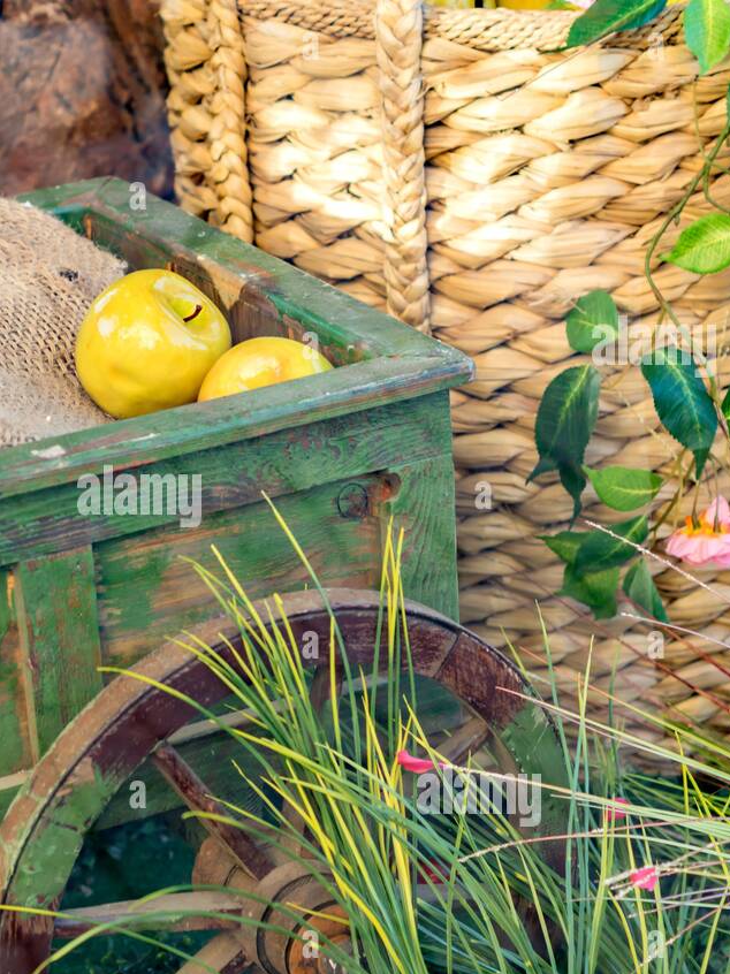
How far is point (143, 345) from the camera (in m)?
1.846
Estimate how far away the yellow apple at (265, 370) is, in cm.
181.2
